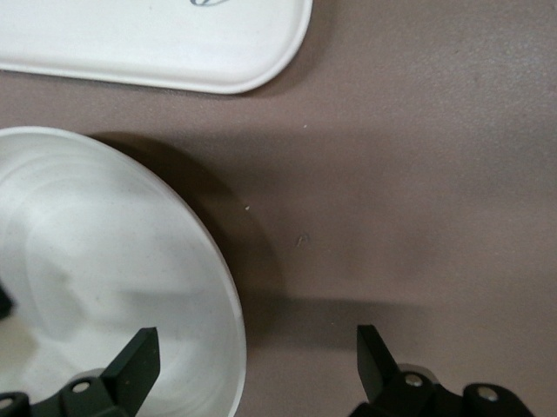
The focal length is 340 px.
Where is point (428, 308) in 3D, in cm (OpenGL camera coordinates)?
(6.8, -4.6, -15.4)

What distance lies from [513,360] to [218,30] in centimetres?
19.7

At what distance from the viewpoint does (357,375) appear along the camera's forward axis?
0.563ft

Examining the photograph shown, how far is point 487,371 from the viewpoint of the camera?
154mm

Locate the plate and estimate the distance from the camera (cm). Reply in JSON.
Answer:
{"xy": [104, 261], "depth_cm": 19.0}

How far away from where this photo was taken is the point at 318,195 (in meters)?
0.154

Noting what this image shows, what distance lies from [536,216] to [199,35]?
0.160 metres

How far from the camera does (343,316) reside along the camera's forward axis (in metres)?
0.166

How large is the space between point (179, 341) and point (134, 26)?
16.4 centimetres

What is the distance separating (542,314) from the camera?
0.143m

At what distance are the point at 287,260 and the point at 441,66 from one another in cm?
10.6

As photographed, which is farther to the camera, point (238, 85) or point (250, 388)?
point (250, 388)

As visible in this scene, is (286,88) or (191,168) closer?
(286,88)

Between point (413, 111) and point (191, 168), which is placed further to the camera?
point (191, 168)

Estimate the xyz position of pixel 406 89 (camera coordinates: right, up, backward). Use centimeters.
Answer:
(5.1, 4.9, -13.5)

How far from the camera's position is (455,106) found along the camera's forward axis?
132 mm

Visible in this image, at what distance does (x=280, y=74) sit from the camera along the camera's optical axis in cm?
14.5

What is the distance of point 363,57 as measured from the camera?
13.6 cm
